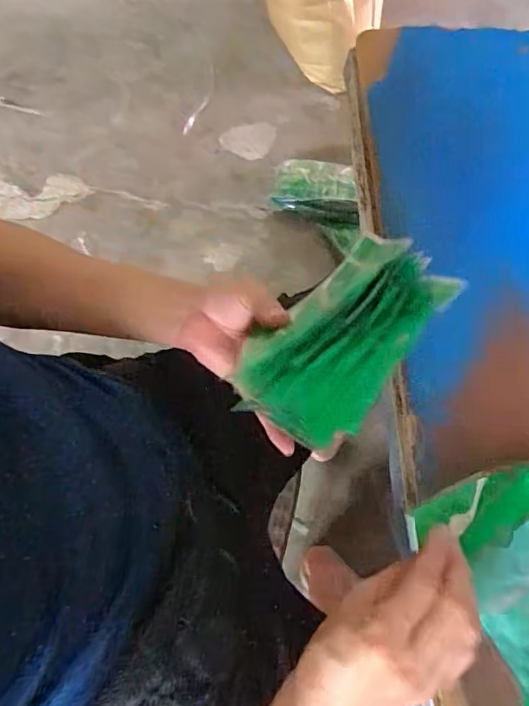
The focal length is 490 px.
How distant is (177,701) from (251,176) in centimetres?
114.0

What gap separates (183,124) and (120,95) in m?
0.200

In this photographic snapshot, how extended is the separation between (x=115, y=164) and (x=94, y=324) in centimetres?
100.6

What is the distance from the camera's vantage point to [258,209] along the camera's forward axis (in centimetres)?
125.8

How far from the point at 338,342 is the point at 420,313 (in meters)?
0.062

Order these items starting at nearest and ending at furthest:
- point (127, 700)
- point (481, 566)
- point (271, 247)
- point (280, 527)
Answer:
1. point (481, 566)
2. point (127, 700)
3. point (280, 527)
4. point (271, 247)

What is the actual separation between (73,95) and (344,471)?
1232 mm

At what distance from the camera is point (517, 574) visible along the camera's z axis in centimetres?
35.4

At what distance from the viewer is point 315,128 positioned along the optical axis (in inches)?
51.38

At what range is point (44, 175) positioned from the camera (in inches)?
53.74

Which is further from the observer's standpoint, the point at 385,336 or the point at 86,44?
the point at 86,44

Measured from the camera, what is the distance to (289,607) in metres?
0.594

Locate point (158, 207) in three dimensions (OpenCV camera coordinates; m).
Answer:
(-0.249, -0.379, 1.305)

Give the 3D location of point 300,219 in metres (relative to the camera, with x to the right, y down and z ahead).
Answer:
(0.104, -0.346, 1.235)

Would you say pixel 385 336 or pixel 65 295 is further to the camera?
pixel 65 295

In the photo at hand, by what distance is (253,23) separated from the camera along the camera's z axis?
1382 mm

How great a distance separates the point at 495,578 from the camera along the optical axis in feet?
1.165

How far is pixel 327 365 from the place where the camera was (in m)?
0.321

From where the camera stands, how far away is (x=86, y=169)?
134.1 cm

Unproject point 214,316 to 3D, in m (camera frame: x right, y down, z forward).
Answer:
(-0.035, -0.033, 0.426)

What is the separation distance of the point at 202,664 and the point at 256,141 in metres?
1.187

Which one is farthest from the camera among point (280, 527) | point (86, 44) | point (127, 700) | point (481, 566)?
point (86, 44)

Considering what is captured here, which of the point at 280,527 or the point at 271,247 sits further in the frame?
the point at 271,247
